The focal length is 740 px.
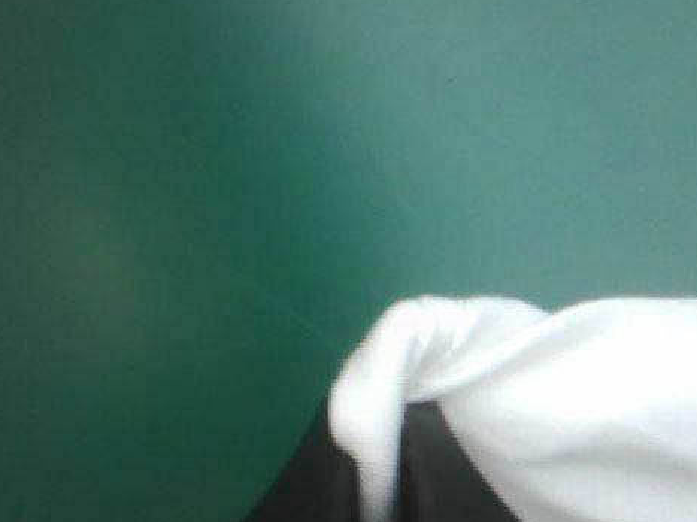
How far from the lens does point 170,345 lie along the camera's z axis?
280mm

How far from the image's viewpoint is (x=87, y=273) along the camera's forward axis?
296 millimetres

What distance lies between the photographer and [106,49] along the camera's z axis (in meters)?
0.321

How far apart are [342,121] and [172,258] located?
85 mm

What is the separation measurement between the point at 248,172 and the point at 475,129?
8.9cm

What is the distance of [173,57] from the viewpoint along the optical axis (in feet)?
1.024

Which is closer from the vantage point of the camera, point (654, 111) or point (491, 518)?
point (491, 518)

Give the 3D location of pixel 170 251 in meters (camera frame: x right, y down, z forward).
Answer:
(-0.069, -0.004, 0.290)

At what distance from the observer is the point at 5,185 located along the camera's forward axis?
1.032 ft

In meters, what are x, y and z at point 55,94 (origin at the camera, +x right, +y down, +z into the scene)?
(-0.124, -0.071, 0.321)

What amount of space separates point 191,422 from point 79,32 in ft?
0.583

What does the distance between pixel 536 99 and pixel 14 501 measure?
0.794 ft

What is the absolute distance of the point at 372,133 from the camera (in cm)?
28.3

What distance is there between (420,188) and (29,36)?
0.190 m

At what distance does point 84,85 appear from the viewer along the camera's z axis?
319 mm

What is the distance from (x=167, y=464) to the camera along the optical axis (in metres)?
0.268

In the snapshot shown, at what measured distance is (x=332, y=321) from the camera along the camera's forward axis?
0.268 meters

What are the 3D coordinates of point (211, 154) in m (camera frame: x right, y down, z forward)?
(-0.055, -0.043, 0.296)
